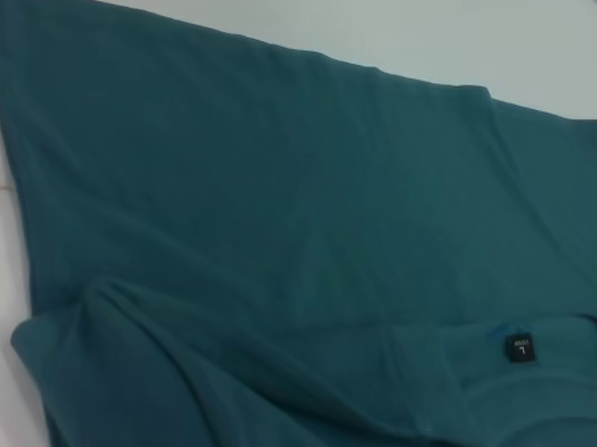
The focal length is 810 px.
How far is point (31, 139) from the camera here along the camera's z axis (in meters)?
0.362

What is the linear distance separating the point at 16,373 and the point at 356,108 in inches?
12.39

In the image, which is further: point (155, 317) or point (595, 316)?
point (595, 316)

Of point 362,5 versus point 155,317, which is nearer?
point 155,317

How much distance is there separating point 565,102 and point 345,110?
29.9 centimetres

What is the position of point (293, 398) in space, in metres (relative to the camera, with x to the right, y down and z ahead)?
(-0.002, 0.068, 0.312)

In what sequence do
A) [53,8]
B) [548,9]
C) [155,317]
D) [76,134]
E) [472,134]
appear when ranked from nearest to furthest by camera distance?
[155,317], [76,134], [53,8], [472,134], [548,9]

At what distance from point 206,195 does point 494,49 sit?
0.438m

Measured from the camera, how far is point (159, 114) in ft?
1.388

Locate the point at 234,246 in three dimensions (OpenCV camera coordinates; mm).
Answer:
(-30, 11, 377)

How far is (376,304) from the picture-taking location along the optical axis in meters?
0.396

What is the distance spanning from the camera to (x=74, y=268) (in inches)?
12.56

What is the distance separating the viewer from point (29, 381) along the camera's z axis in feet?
0.913

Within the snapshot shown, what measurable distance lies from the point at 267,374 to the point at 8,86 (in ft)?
0.613

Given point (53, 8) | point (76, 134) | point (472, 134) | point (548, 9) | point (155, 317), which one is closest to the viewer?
point (155, 317)

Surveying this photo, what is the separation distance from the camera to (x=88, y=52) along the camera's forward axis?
43.2 cm

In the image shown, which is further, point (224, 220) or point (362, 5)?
point (362, 5)

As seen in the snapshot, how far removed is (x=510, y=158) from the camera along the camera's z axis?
585mm

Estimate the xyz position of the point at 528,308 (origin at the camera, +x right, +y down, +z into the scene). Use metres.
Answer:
(0.130, 0.048, 0.456)

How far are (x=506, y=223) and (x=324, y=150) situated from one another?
13.1 centimetres

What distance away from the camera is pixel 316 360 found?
33.7cm

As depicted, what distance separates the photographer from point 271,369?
1.022ft

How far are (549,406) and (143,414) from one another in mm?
223
